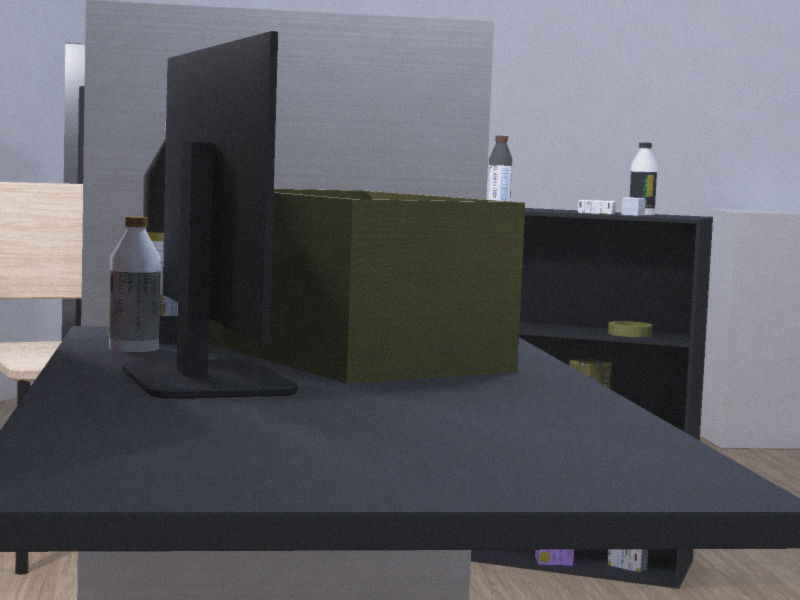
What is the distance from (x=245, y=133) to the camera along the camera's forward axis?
1.476 meters

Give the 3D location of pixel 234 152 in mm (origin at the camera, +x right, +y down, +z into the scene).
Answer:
(-179, -159, 1520)

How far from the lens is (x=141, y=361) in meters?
1.732

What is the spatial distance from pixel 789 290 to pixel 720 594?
185.5 centimetres

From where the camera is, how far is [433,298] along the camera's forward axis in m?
1.741

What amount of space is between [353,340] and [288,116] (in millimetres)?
868

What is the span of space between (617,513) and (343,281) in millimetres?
652

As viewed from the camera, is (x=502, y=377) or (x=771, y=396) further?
(x=771, y=396)

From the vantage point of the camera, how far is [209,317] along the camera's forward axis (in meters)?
1.631

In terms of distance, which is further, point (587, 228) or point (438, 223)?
point (587, 228)

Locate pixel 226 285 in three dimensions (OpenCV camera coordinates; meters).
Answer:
(-0.191, -0.016, 1.554)

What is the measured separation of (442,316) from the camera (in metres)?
1.751

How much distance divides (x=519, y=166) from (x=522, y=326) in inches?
77.21

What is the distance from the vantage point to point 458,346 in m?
1.770

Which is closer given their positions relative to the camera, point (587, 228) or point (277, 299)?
point (277, 299)

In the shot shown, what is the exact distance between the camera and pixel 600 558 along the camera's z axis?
336.8cm

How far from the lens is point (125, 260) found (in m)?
1.867
